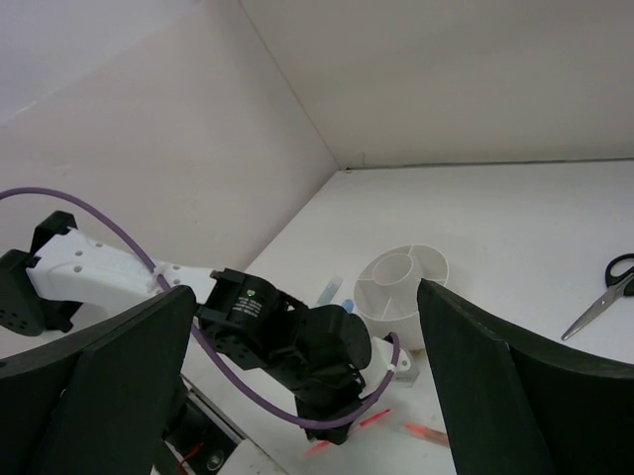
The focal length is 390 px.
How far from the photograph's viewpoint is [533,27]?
612mm

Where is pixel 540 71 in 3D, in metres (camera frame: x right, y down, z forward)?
(0.373, -0.285, 0.653)

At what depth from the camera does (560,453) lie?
0.064 meters

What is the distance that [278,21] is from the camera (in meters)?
0.945

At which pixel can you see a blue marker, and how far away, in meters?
[330,289], 0.773 meters

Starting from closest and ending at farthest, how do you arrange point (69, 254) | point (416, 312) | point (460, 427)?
point (460, 427) → point (69, 254) → point (416, 312)

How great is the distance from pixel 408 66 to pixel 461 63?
116mm

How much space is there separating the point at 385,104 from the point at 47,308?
30.88 inches

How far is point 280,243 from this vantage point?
3.346 feet

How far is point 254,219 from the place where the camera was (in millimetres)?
1053

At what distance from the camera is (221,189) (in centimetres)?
98.7

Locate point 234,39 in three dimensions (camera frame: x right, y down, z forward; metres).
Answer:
(-0.213, -0.507, 0.977)

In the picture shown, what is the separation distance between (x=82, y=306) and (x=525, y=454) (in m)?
0.504

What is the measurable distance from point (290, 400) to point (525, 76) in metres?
0.678

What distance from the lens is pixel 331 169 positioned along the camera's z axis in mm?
1216

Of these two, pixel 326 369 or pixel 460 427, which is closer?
pixel 460 427

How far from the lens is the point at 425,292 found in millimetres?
140

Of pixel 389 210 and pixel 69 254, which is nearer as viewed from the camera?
pixel 69 254
